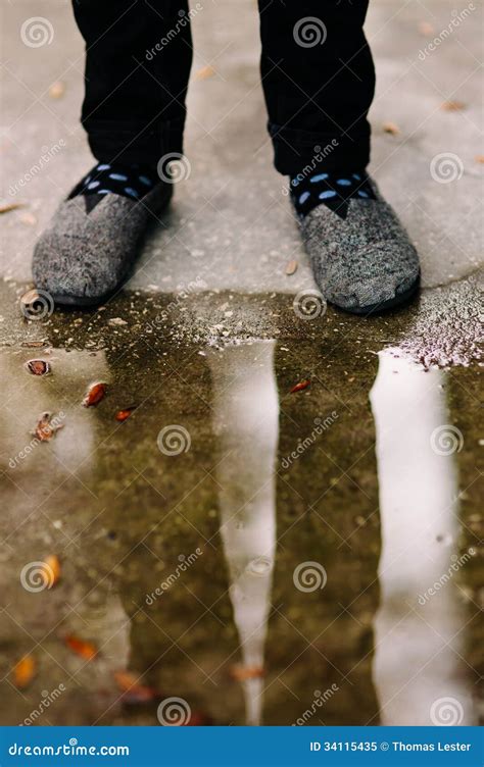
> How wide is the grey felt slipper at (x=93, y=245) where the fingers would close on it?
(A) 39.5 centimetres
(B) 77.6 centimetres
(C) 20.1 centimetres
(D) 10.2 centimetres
(D)
